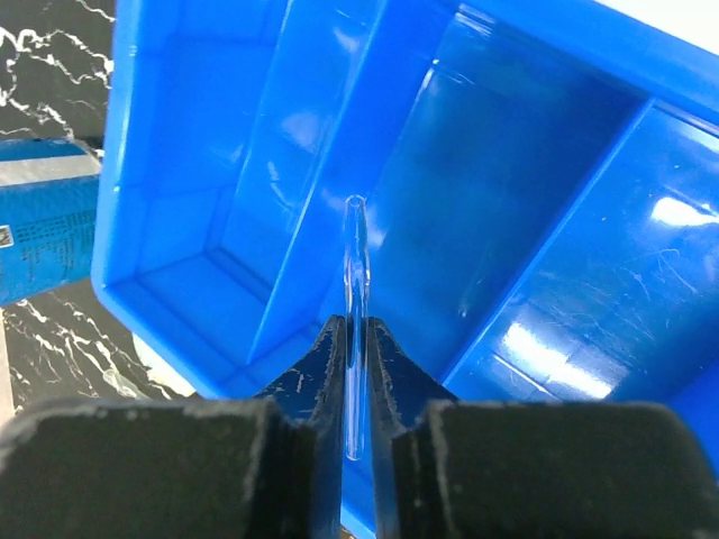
**What distance is the blue tray at pixel (528, 143) from the camera at? Reply in plain English.**
Close to 182 mm.

**How much do the fingers need to go left or right to get in line with the blue tray at pixel (528, 143)? Reply in plain English.**
Just about 71 mm to the right.

